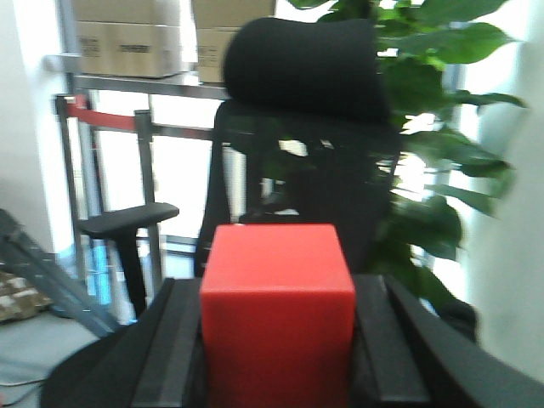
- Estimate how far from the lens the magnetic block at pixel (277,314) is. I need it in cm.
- Roughly 8.2 centimetres
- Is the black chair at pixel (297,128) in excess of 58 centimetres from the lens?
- Yes
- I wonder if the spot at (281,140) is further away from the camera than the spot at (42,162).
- No
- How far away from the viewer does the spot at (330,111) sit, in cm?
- Roughly 92.0 centimetres
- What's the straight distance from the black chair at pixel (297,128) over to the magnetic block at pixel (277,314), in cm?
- Roughly 89.4 centimetres
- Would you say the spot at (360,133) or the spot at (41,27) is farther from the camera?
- The spot at (41,27)
